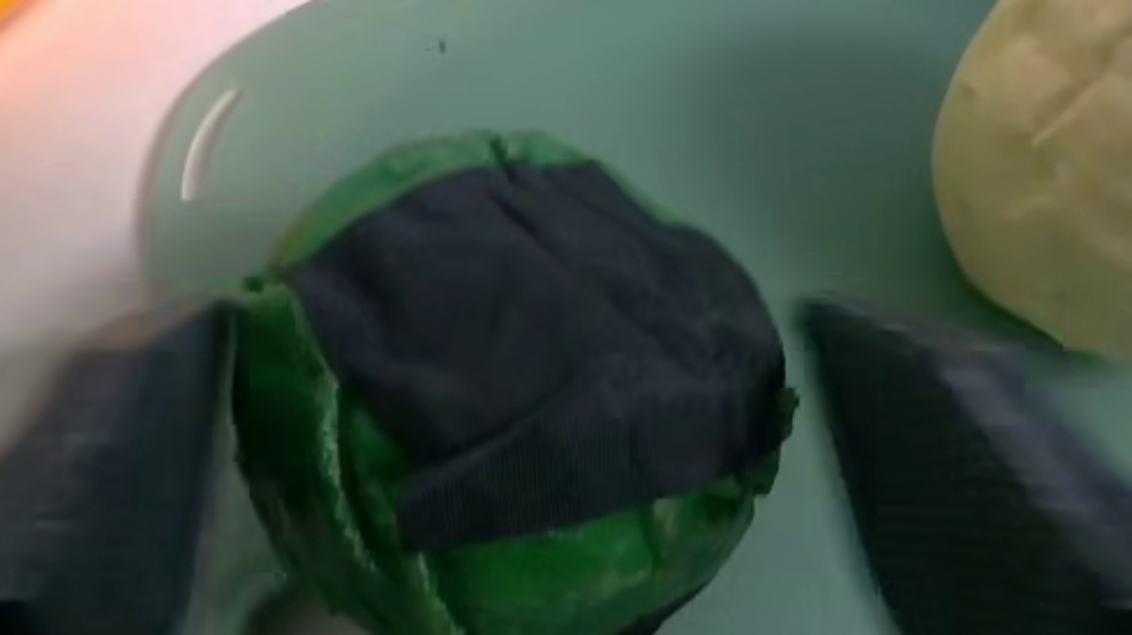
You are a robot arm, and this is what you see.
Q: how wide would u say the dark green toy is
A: Approximately 5.1 cm
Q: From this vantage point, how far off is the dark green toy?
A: Approximately 7.8 cm
